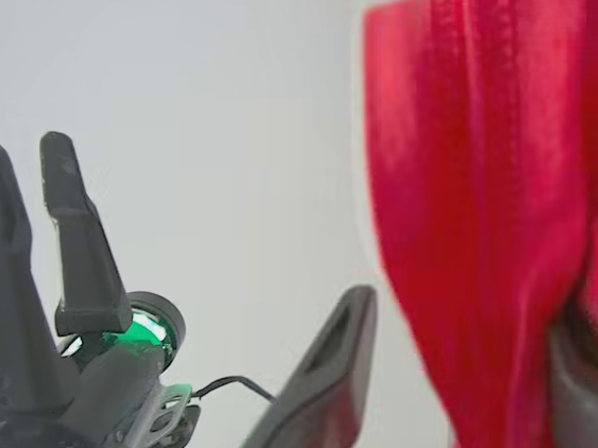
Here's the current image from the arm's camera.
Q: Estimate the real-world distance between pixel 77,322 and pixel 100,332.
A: roughly 1.1 centimeters
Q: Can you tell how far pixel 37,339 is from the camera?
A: 19.4 centimeters from the camera.
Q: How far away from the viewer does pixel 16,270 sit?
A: 19.6 centimeters.
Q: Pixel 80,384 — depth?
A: Estimated at 20.9 centimeters.
